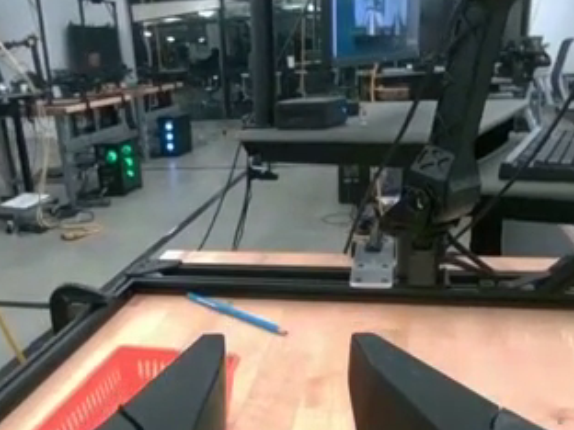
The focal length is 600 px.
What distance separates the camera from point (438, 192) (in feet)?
2.197

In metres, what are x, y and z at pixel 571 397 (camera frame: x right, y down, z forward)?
(0.240, 0.156, 0.513)

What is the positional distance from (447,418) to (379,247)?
74.1 centimetres

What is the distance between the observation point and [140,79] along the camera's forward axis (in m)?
5.990

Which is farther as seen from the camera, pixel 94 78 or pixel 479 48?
pixel 94 78

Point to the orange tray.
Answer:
(113, 405)

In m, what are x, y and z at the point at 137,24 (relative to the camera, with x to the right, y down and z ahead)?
(-1.490, -1.871, 5.911)

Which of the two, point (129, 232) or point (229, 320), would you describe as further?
point (129, 232)

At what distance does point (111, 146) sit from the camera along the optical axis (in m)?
5.289

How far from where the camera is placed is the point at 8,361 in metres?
2.403

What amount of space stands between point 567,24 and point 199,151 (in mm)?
3584

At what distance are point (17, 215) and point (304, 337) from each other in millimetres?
4224

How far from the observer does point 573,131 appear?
1289 mm

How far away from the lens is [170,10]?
5.911 meters

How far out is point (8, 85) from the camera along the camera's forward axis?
4.482 metres

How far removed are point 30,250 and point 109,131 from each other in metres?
1.792

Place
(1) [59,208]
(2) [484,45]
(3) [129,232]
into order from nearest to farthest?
(2) [484,45], (3) [129,232], (1) [59,208]

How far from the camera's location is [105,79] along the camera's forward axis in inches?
219.30
